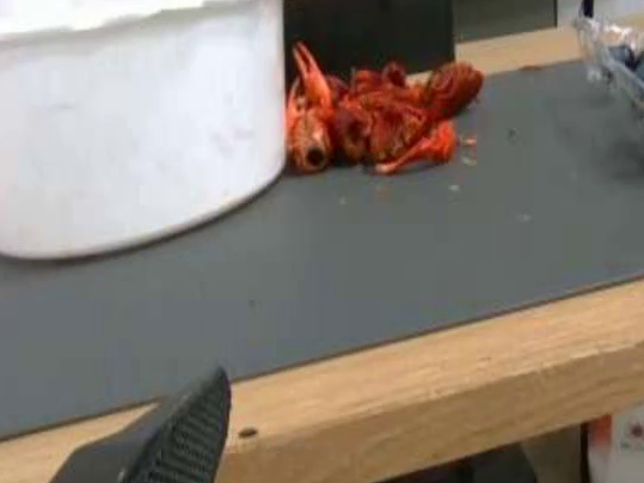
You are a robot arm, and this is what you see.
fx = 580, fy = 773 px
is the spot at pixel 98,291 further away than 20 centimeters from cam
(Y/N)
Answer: Y.
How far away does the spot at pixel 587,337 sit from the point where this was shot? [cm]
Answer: I'd say 18.8 centimeters.
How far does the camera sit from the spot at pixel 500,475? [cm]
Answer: 118.9 centimeters from the camera.
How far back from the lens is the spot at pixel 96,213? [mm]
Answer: It's roughly 323 millimeters from the lens.
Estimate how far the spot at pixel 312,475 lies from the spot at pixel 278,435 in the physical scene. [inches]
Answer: Approximately 0.6 inches.
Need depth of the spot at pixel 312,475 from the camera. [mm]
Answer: Close to 186 millimeters.
